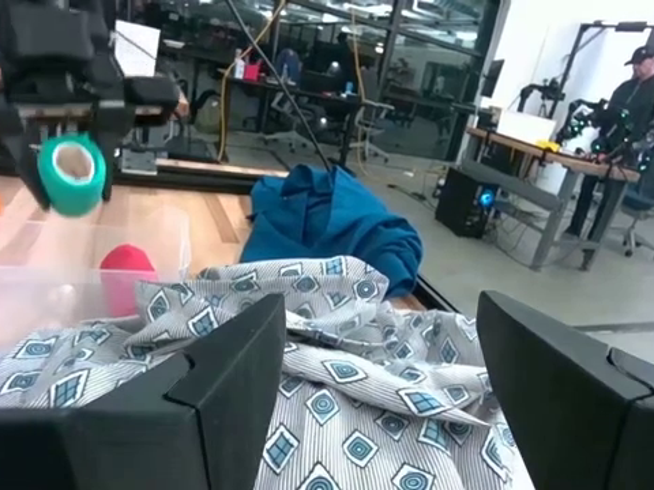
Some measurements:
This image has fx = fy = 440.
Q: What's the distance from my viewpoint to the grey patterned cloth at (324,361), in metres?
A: 0.285 meters.
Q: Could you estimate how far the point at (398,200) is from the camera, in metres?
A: 3.775 meters.
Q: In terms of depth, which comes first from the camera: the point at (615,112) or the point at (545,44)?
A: The point at (615,112).
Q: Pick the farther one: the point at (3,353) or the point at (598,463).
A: The point at (3,353).
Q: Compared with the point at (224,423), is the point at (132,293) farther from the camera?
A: Yes.
